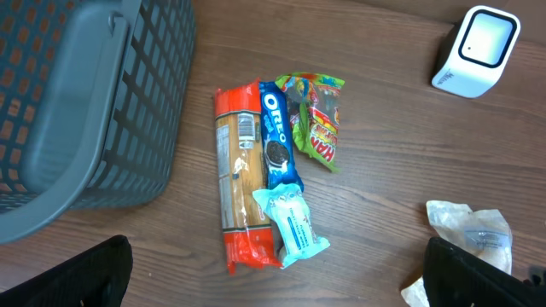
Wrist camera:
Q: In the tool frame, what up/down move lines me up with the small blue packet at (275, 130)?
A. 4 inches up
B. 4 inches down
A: B
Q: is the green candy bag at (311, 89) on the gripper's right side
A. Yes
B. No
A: A
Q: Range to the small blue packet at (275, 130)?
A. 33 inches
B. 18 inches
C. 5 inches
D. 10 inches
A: B
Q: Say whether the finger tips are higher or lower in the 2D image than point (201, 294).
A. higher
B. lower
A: A
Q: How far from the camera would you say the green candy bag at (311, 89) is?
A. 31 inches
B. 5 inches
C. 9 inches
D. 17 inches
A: D
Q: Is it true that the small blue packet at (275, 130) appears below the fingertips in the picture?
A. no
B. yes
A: A
